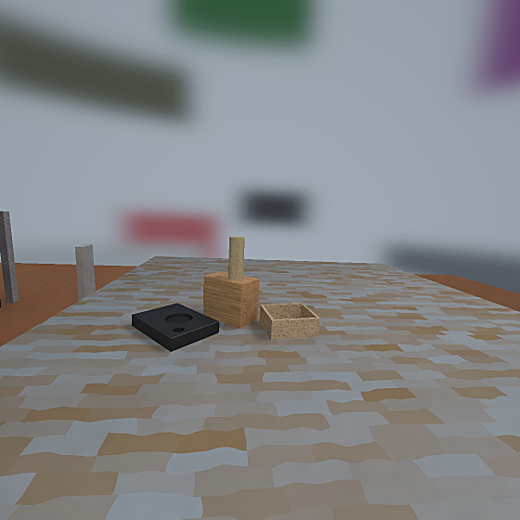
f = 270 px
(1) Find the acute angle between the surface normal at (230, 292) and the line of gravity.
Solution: 90 degrees.
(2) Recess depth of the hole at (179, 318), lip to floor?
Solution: 0.4 centimetres.
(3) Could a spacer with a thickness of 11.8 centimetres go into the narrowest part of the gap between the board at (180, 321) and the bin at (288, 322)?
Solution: No.
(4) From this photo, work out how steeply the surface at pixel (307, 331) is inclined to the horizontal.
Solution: 90 degrees.
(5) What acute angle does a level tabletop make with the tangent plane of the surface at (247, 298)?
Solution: 90 degrees.
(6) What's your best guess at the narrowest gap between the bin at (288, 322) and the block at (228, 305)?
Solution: 0.7 centimetres.
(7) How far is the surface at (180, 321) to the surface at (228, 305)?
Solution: 6.8 centimetres.
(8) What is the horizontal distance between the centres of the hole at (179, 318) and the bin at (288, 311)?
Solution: 14.9 centimetres.
